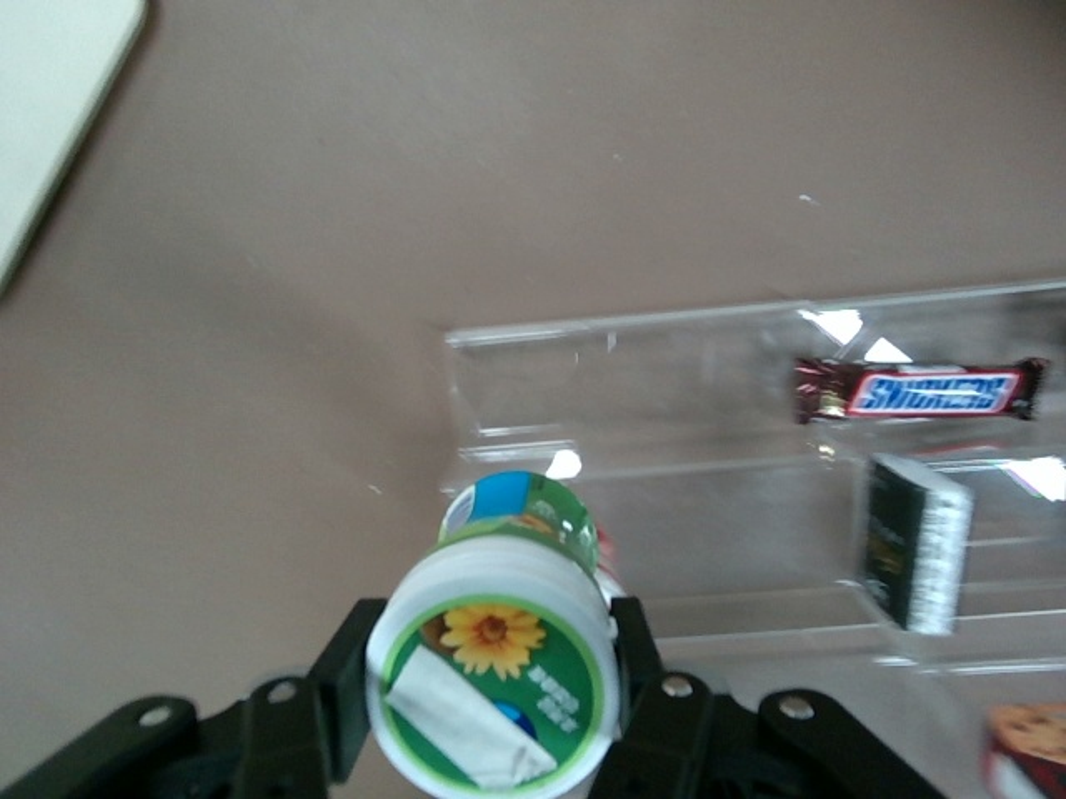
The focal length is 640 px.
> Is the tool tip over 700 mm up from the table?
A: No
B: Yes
A
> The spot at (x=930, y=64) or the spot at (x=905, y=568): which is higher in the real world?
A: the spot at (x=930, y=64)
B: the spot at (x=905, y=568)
B
